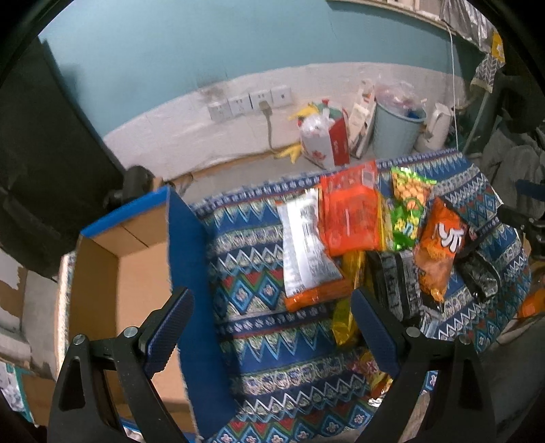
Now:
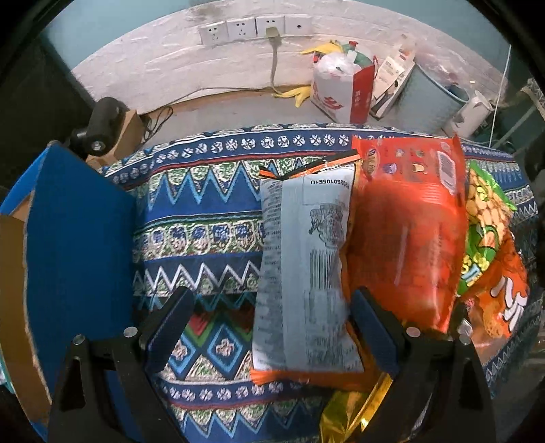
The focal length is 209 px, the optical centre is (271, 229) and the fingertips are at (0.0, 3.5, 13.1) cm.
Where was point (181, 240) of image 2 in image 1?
[240, 239]
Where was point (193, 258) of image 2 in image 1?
[247, 247]
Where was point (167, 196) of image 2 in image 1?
[228, 220]
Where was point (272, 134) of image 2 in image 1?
[278, 184]
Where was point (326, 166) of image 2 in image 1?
[306, 193]
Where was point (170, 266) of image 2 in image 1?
[235, 252]
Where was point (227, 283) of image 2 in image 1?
[266, 257]
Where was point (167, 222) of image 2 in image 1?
[231, 232]
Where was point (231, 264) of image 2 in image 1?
[268, 247]
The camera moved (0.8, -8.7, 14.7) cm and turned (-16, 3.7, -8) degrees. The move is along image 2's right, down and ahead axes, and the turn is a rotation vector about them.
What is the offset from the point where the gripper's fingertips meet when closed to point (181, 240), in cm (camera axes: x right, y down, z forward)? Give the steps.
In image 1: (240, 239)
Lens distortion: small
Without the rotation = (240, 239) rotated by (16, -3.7, 8) degrees = (228, 174)
Disparity in y = 174 - 240 = -66 px
Pixels from centre = 174 - 229 = -55 px
Depth = (focal length * move down - pixels from centre * move ahead) / disparity = (209 * (-8.7) - (-55) * 14.7) / (-66) = (-1818.3 - (-808.5)) / (-66) = -1009.8 / (-66) = 15.3 cm
Right of the camera ≈ -7.0 cm
Down from the camera ≈ 0.8 cm
From the fingertips = (right, down, depth) - fingertips = (-7.0, 0.8, 15.3) - (0.0, 3.5, 13.1) = (-7.0, -2.7, 2.2) cm
Between the fingers? no
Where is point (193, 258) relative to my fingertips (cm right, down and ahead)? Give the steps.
In image 1: (247, 247)
Lens distortion: small
Without the rotation = (247, 247) rotated by (16, -3.7, 8) degrees = (234, 184)
Disparity in y = 184 - 258 = -74 px
Pixels from centre = 184 - 229 = -45 px
Depth = (focal length * move down - pixels from centre * move ahead) / disparity = (209 * (-8.7) - (-45) * 14.7) / (-74) = (-1818.3 - (-661.5)) / (-74) = -1156.8 / (-74) = 15.6 cm
Right of the camera ≈ -6.1 cm
Down from the camera ≈ 2.3 cm
From the fingertips = (right, down, depth) - fingertips = (-6.1, 2.3, 15.6) - (0.0, 3.5, 13.1) = (-6.1, -1.2, 2.5) cm
Between the fingers? no
